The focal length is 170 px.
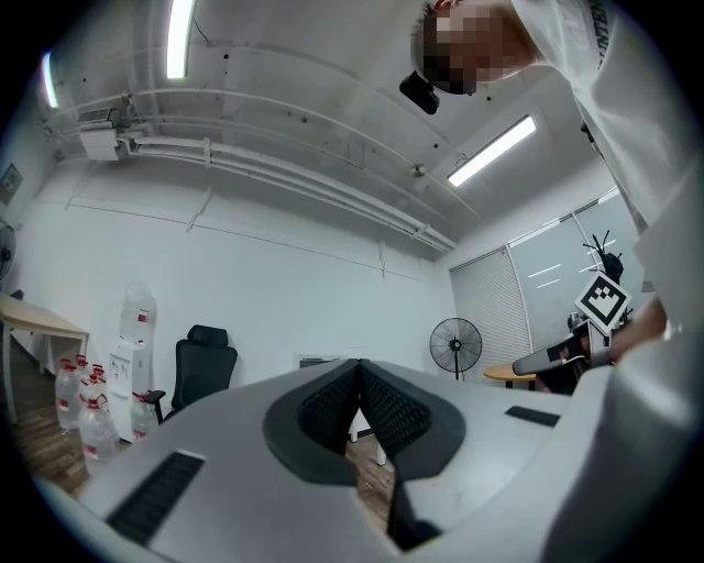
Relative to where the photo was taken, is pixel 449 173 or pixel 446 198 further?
pixel 446 198

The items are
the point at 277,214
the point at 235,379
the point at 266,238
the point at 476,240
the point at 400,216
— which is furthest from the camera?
the point at 476,240

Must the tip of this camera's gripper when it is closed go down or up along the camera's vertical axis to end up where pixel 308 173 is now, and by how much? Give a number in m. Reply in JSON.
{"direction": "up", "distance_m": 1.187}

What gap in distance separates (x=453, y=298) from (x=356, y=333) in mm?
1936

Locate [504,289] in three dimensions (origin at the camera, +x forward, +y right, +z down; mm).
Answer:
(1977, 2226, 150)

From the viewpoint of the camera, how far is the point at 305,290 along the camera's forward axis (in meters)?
1.757

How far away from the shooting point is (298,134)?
1935 mm

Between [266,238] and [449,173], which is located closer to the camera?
[266,238]

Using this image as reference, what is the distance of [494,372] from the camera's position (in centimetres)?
125.0

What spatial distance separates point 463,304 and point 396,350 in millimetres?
1459

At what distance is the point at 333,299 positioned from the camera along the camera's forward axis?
1.893m

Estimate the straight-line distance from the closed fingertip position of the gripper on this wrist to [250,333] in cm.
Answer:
163.9

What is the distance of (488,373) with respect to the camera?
1.258m

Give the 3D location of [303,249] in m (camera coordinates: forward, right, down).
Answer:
(1.911, -0.613, -0.366)

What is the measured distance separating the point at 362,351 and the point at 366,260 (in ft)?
4.023

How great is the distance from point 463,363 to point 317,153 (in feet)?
12.726

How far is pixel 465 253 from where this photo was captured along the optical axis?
2.645m

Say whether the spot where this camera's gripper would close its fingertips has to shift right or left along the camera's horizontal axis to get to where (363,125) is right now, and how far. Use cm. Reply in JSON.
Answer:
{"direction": "right", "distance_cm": 11.9}

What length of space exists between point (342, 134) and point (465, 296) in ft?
10.476

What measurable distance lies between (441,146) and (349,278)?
2510 millimetres

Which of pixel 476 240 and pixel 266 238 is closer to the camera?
pixel 266 238

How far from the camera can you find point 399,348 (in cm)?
212.6

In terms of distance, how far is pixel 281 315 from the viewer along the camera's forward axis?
1.549 m

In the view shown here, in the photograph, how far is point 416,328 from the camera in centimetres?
239.4

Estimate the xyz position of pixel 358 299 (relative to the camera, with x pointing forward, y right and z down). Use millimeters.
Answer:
(2051, 43, 249)

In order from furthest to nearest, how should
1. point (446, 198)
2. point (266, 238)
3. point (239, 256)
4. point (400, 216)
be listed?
1. point (446, 198)
2. point (400, 216)
3. point (266, 238)
4. point (239, 256)

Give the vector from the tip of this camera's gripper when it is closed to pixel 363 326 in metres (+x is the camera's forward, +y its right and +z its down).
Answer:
(1.855, 0.101, 0.509)
